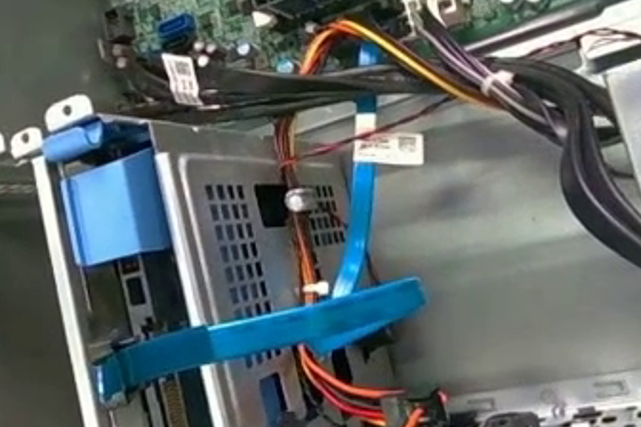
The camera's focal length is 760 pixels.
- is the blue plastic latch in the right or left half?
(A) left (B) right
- A
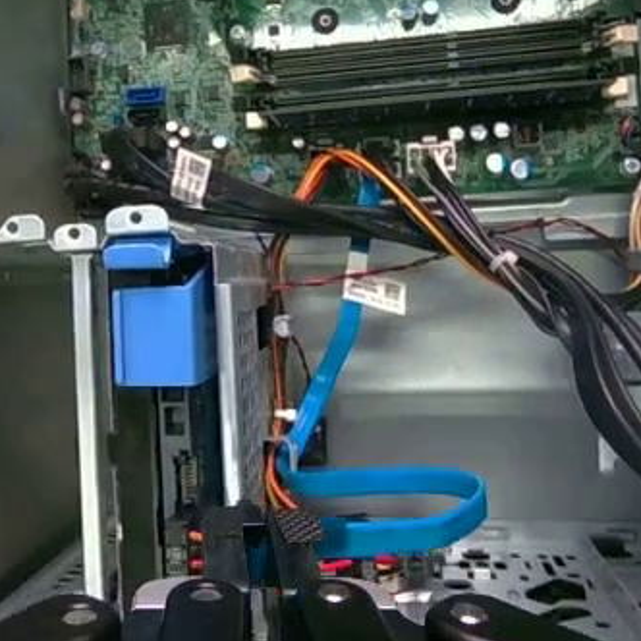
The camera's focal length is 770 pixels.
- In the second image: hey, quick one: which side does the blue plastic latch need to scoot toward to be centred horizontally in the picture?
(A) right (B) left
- A
